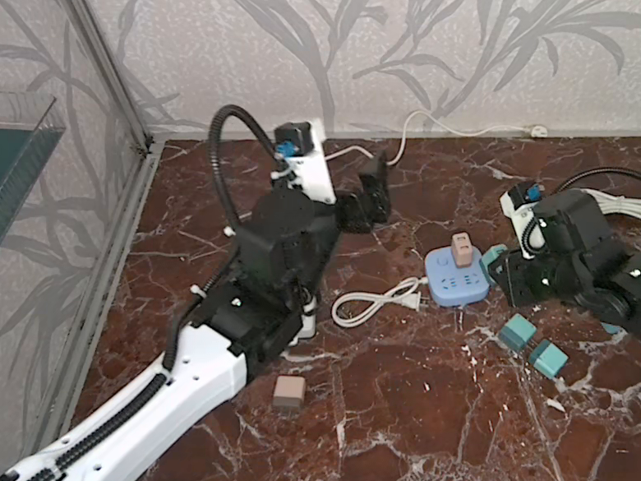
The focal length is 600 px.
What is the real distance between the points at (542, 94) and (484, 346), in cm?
54.0
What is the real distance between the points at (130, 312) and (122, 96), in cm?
43.1
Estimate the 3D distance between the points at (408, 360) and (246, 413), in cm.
25.4
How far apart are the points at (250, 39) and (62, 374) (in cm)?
64.9
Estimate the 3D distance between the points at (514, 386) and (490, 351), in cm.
6.4
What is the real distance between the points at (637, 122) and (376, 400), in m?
0.800
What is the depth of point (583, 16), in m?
1.084
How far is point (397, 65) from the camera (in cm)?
116.6
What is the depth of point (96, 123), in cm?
113.4
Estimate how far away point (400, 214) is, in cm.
112.9
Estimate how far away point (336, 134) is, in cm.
128.3
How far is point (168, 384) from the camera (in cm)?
49.2
